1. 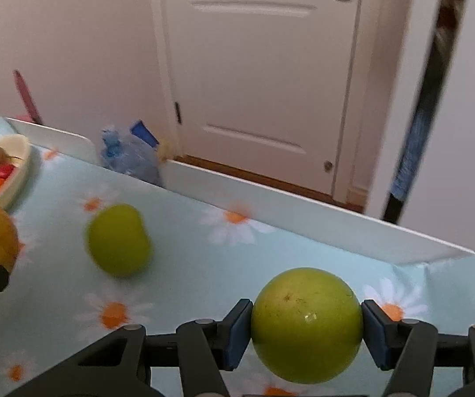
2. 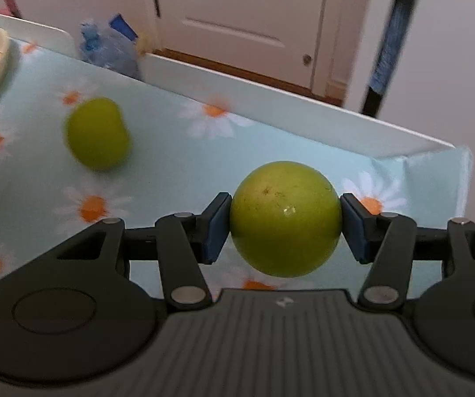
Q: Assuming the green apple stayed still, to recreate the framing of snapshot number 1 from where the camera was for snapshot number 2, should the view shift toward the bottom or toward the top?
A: toward the top
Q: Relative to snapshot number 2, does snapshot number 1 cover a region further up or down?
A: up
